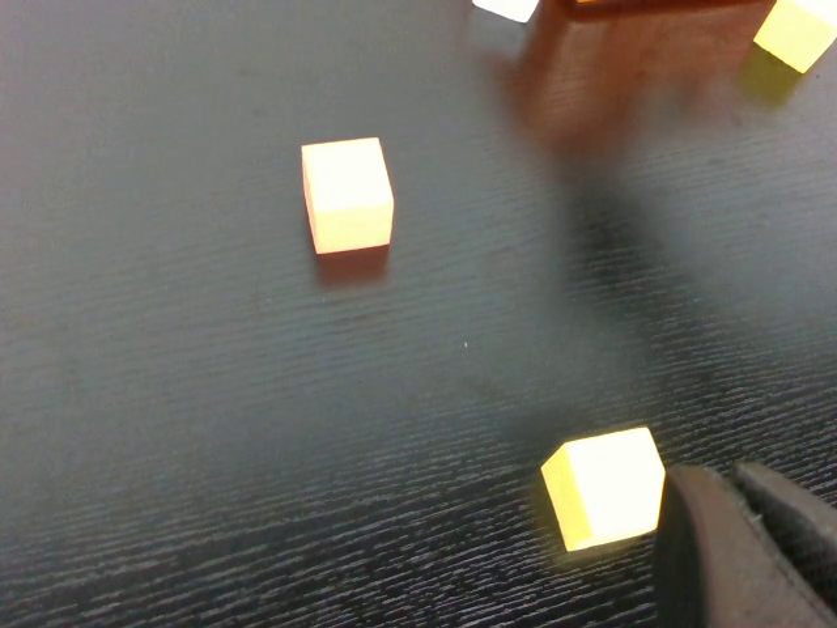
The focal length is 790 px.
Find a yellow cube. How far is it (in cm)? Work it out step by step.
Position in the image: (604, 488)
Edge pixels: (594, 436), (620, 540)
Size in pixels = √((620 - 594)² + (540 - 436)²) = 107 px
Physical size ≈ 4.0 cm
Depth = focal length · physical size / size in pixels = 790 · 4.0 / 107 = 29.5 cm
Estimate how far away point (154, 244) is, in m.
0.379
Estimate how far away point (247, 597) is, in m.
0.308
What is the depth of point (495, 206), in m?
0.407
